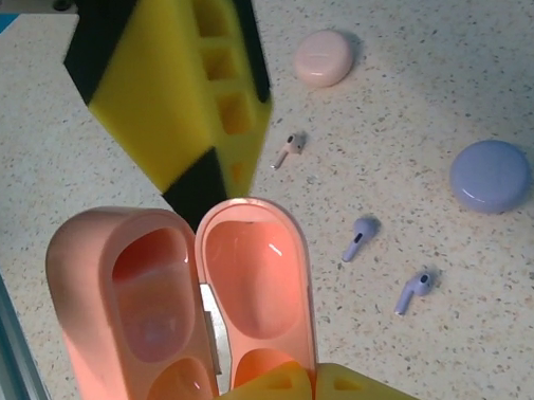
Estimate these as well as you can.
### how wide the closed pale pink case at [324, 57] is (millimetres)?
Close to 48 millimetres.

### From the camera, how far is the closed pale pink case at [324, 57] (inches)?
About 12.9 inches from the camera.

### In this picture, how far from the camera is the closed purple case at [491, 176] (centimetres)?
Looks like 26.2 centimetres.

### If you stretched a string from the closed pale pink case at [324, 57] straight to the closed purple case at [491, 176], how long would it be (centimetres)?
Approximately 16.1 centimetres.

